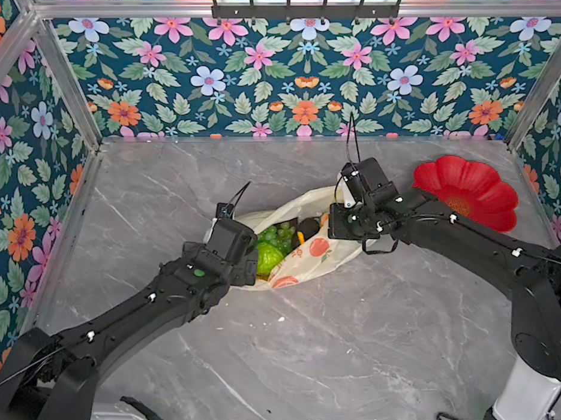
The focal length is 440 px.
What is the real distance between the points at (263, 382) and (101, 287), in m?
0.407
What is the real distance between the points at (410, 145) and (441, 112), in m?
0.122
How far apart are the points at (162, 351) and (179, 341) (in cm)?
3.8
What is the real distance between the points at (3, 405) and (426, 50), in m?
1.030
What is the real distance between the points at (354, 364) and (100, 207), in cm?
70.9
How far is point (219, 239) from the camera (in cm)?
67.6
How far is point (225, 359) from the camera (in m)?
0.866
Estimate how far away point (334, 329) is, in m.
0.899
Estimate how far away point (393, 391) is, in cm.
82.3
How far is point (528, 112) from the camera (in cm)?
117.0
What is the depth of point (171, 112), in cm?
120.2
